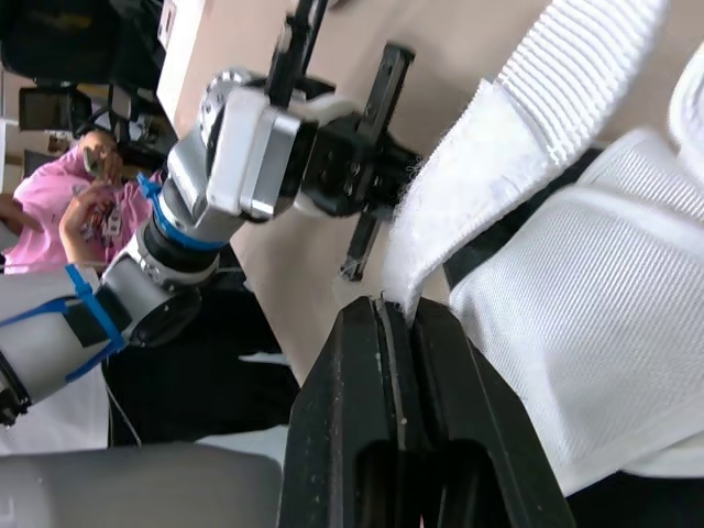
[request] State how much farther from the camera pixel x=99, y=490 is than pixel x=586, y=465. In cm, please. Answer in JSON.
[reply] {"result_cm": 12.2}
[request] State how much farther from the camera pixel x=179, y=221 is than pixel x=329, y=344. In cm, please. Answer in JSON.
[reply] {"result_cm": 22.1}
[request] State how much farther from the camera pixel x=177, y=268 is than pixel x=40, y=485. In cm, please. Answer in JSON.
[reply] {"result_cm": 7.1}
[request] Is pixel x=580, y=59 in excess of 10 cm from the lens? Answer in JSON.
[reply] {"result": false}
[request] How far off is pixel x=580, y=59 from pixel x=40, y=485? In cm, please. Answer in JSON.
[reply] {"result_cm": 33.4}
